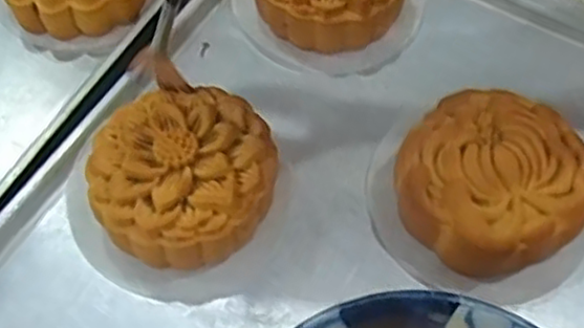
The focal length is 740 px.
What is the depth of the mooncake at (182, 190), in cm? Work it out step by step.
Edge pixels: (85, 178), (277, 178)
True size ≈ 8.0 cm
Size in the image = 277 - 85 = 192 px
Depth = focal length × true size / size in the image = 740 × 8.0 / 192 = 30.8 cm
